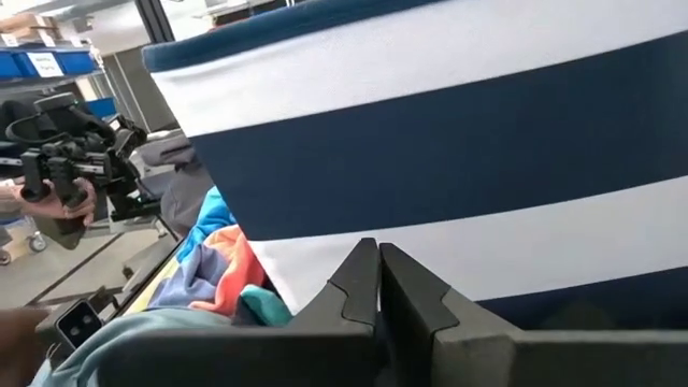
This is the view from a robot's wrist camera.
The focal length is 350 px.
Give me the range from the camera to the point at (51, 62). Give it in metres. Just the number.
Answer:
2.959
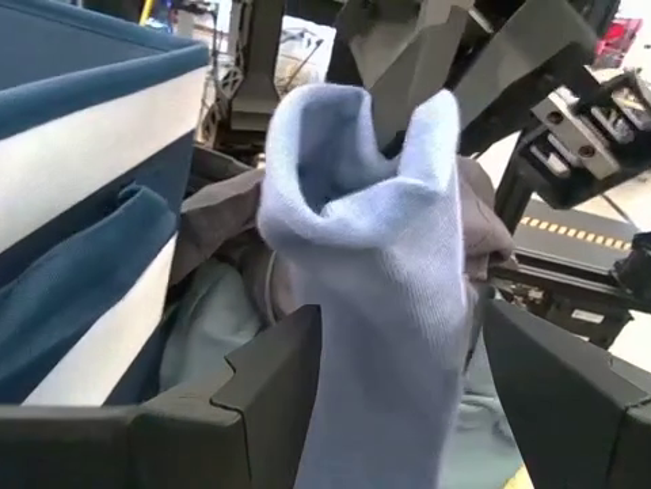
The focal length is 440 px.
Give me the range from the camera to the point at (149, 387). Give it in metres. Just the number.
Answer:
0.289
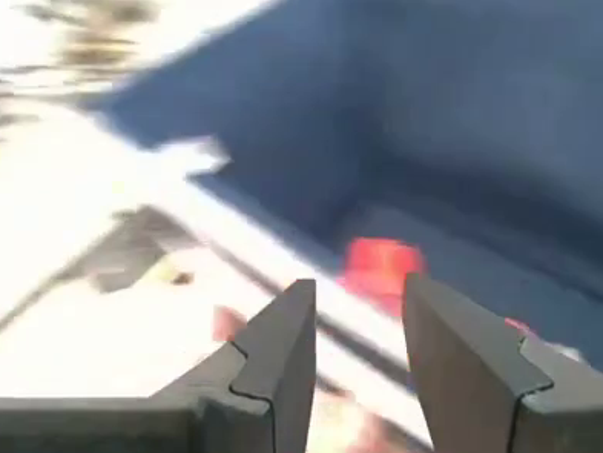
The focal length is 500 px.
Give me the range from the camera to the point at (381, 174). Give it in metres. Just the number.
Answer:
0.495
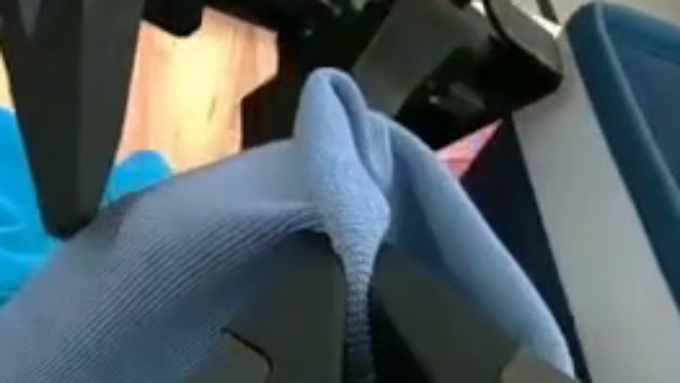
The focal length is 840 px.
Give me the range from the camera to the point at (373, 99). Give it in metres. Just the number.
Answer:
0.188
